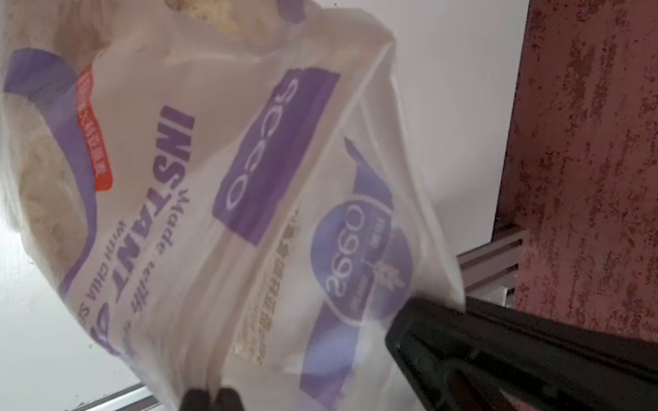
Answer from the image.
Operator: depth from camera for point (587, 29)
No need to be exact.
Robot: About 64 cm
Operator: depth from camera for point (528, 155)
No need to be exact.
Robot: About 71 cm
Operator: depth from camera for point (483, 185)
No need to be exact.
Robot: About 63 cm
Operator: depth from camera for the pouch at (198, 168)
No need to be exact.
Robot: About 13 cm
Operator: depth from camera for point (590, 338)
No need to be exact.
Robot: About 14 cm
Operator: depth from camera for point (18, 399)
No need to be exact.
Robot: About 31 cm
